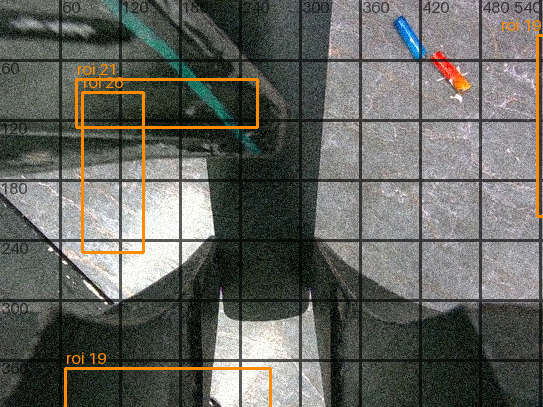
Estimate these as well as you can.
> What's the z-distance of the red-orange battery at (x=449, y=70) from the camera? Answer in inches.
roughly 11.5 inches
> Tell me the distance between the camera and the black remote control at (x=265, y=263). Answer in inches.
roughly 5.1 inches
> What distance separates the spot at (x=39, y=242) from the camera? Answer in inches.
roughly 12.3 inches
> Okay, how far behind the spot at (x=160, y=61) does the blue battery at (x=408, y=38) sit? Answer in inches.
roughly 9.4 inches
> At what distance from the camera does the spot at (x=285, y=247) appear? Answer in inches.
roughly 5.0 inches
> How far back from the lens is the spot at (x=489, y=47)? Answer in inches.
roughly 11.7 inches
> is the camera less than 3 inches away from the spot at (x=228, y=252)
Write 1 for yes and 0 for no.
0
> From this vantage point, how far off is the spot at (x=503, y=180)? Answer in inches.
roughly 11.5 inches
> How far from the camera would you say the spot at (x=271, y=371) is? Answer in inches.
roughly 11.5 inches
